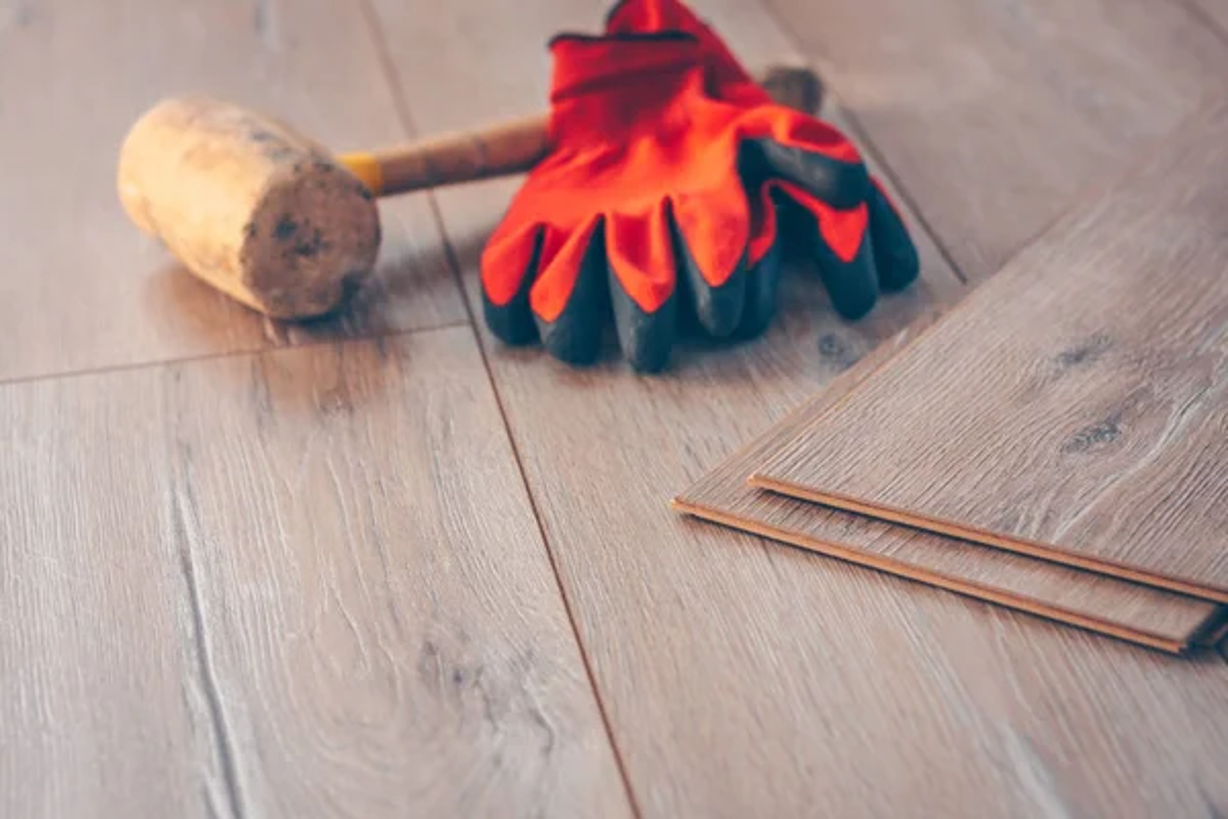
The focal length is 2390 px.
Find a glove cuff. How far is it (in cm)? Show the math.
Location: (619, 60)
Opposite edges: (553, 70), (700, 50)
Apparent size = sqrt((700 - 553)^2 + (70 - 50)^2) = 148 px
Physical size: about 6.9 cm
Depth = focal length * physical size / apparent size = 2390 * 6.9 / 148 = 111.4 cm
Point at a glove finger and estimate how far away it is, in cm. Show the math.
Location: (643, 285)
Opposite edges: (639, 213), (647, 371)
Apparent size = sqrt((647 - 639)^2 + (371 - 213)^2) = 158 px
Physical size: about 6.6 cm
Depth = focal length * physical size / apparent size = 2390 * 6.6 / 158 = 99.8 cm
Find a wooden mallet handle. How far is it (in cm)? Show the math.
Location: (518, 144)
Opposite edges: (359, 177), (817, 82)
Apparent size = sqrt((817 - 359)^2 + (177 - 82)^2) = 468 px
Physical size: about 21.5 cm
Depth = focal length * physical size / apparent size = 2390 * 21.5 / 468 = 109.8 cm
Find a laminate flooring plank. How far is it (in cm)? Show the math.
Location: (940, 551)
Opposite edges: (719, 465), (1214, 641)
Apparent size = sqrt((1214 - 719)^2 + (641 - 465)^2) = 525 px
Physical size: about 19.7 cm
Depth = focal length * physical size / apparent size = 2390 * 19.7 / 525 = 89.7 cm
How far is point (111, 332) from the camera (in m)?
1.05
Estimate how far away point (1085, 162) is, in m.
1.16
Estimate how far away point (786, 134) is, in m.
1.03
